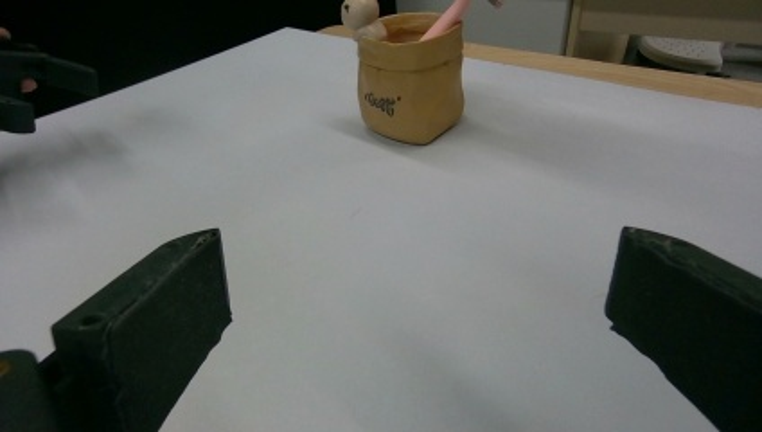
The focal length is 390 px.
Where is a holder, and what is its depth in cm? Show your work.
Location: (412, 80)
Edge pixels: (358, 79), (460, 79)
Size in the image = 460 - 358 = 102 px
True size ≈ 7.5 cm
Depth = focal length × true size / size in the image = 390 × 7.5 / 102 = 28.7 cm
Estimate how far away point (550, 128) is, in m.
0.292
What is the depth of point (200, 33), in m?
1.252
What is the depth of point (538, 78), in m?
0.362
